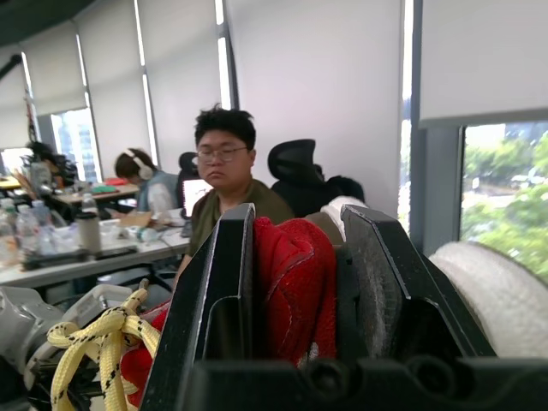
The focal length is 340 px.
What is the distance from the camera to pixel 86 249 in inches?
44.07

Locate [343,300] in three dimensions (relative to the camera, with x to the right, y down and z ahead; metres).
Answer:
(0.016, 0.023, 0.079)

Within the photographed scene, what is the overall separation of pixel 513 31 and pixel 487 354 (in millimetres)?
1116

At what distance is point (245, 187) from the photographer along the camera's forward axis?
97.6 cm

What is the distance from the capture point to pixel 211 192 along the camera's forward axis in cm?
102.4

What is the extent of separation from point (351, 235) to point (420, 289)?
0.030m

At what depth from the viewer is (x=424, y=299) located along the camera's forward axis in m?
0.062

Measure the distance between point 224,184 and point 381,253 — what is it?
2.971 ft

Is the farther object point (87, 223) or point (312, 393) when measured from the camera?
point (87, 223)

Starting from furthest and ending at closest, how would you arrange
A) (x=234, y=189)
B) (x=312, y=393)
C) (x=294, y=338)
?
1. (x=234, y=189)
2. (x=294, y=338)
3. (x=312, y=393)

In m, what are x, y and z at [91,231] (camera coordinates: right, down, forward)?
(-0.620, 0.093, 1.121)

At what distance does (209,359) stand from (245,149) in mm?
919

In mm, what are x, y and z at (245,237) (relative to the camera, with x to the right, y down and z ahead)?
(-7, 7, 75)

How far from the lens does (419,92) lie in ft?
4.014

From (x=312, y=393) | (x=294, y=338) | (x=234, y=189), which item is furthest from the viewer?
(x=234, y=189)

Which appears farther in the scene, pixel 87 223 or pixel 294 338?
pixel 87 223

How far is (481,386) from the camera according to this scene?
0.053 metres

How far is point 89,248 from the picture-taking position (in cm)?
112.1

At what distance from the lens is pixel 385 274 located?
0.068 meters

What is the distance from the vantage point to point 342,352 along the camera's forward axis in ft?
0.234

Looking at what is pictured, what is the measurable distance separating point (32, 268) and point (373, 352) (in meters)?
1.255

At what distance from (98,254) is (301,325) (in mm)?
1222

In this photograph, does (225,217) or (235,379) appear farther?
(225,217)
